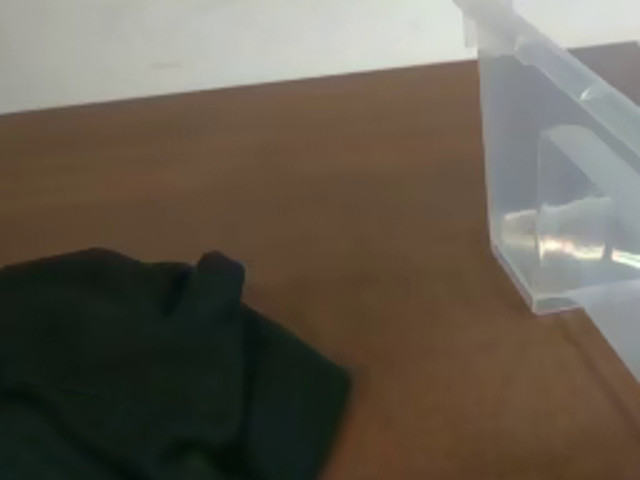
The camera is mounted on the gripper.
depth of the spot at pixel [381, 21]
Answer in a sentence. From where the picture was taken, the spot at pixel [381, 21] is about 60.4 centimeters away.
What distance is there between the spot at pixel [96, 216] and the spot at pixel [508, 213]? Answer in a sentence. Measured in 3D, the distance from the spot at pixel [96, 216] to the spot at pixel [508, 213] is 23.7 centimeters.
Where along the depth axis is the spot at pixel [508, 106], counting from the camera? Answer in a sentence. The photo places the spot at pixel [508, 106] at a depth of 34.3 centimeters.
How far back from the lens is the spot at pixel [308, 21]? Answer in a sentence. The depth at the spot at pixel [308, 21] is 59.6 centimeters.
please estimate depth for the spot at pixel [508, 213]
Answer in a sentence. Measured from the camera, the spot at pixel [508, 213] is 38.6 centimeters away.
